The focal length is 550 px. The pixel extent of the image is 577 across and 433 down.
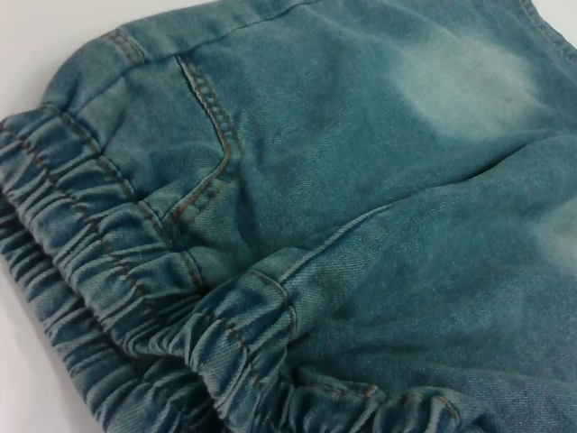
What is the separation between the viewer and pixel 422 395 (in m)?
0.207

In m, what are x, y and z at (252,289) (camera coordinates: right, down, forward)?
(-0.011, 0.025, 0.198)

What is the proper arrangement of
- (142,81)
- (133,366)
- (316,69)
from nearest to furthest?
(133,366)
(142,81)
(316,69)

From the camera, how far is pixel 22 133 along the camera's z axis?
20.6 centimetres

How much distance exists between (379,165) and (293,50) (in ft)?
0.274

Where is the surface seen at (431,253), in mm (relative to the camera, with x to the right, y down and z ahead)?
(71, 16, 262)

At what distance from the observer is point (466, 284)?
0.870ft

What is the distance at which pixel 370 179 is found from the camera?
0.280 meters

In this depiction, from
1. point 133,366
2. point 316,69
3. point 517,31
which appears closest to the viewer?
point 133,366

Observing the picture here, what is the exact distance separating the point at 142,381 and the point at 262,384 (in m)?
0.040

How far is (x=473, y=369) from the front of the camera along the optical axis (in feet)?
0.794

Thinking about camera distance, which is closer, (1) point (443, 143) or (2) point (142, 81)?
(2) point (142, 81)

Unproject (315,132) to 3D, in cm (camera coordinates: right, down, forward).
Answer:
(1.7, -4.5, 28.0)

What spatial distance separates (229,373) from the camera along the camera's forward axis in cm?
18.1

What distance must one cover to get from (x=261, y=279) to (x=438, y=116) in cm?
19.6

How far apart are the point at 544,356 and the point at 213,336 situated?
175 millimetres

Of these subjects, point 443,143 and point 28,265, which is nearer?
point 28,265

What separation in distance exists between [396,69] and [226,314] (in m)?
0.225

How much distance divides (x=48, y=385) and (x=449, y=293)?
0.567ft

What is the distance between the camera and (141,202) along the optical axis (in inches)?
8.42

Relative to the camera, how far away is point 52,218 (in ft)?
0.645

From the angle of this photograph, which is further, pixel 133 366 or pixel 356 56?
pixel 356 56

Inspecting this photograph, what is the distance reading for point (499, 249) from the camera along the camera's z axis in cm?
29.0
